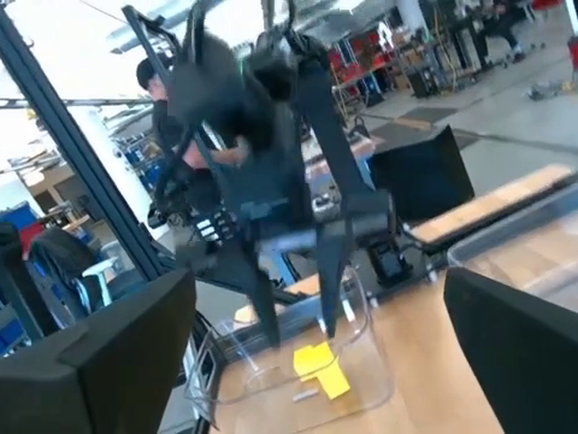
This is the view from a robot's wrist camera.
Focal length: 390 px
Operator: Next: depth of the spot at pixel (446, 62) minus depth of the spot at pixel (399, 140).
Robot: 2.59 m
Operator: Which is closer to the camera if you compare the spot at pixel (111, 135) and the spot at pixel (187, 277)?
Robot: The spot at pixel (187, 277)
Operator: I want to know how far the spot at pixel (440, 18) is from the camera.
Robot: 5.03 m
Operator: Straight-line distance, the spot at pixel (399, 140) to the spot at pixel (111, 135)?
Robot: 3.26 m
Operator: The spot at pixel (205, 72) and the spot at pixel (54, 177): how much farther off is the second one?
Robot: 4.11 m
